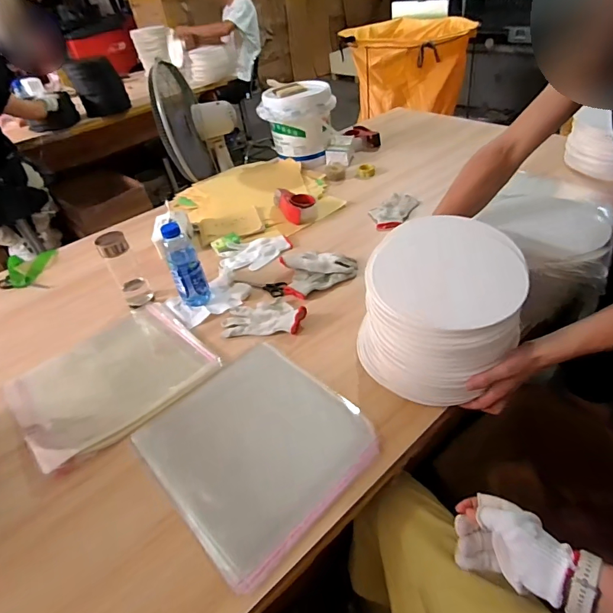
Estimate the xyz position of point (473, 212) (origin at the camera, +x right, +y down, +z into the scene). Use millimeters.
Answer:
(344, -195, 807)

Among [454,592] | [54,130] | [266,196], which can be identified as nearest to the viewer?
[454,592]

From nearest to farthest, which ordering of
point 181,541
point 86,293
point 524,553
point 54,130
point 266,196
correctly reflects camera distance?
1. point 524,553
2. point 181,541
3. point 86,293
4. point 266,196
5. point 54,130

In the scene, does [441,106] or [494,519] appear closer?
[494,519]

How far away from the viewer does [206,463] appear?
672mm

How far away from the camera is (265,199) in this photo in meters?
1.27

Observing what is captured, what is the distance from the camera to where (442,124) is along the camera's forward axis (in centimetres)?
162.6

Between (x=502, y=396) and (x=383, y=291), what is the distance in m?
0.25

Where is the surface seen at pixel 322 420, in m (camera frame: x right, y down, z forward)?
(0.032, 0.193, 0.705)

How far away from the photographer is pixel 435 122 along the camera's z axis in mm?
1659

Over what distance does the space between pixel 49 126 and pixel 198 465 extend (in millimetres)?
2355

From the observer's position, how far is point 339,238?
1.11 meters

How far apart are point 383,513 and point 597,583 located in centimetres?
30.5

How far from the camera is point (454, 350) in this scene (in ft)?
1.97

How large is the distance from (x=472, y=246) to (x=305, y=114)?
36.29 inches

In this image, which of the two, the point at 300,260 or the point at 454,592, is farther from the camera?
the point at 300,260

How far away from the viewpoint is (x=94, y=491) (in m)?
0.68

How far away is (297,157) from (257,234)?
18.82 inches

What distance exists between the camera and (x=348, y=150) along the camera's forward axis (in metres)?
1.45

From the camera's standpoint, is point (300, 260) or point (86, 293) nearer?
point (300, 260)

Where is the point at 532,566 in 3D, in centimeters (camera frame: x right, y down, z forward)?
(24.7, 27.9, 43.6)

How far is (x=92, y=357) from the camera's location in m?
0.91

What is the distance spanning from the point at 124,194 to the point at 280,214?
4.771 feet
